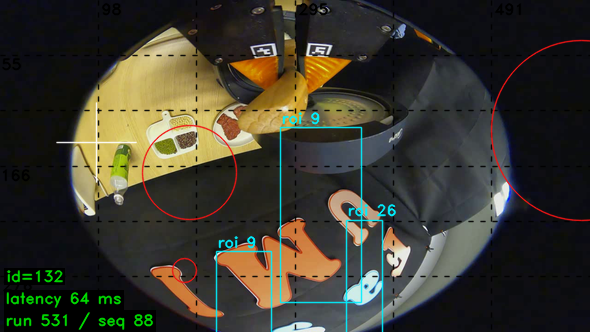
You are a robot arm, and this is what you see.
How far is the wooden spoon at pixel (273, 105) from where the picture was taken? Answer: 7.9 cm.
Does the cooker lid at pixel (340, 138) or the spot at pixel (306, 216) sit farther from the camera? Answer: That would be the spot at pixel (306, 216).
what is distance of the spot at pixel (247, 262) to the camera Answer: It's 35.5 cm away.
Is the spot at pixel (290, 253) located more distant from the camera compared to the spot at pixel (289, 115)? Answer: yes
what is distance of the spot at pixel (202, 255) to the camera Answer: 31.5 cm, roughly.
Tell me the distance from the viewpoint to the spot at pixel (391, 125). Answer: 10.6 cm or so.
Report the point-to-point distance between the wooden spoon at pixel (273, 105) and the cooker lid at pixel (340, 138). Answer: roughly 5.5 cm
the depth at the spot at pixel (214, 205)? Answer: Looks like 46.4 cm.
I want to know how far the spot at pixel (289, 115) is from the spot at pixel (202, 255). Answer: They're about 53.2 cm apart.
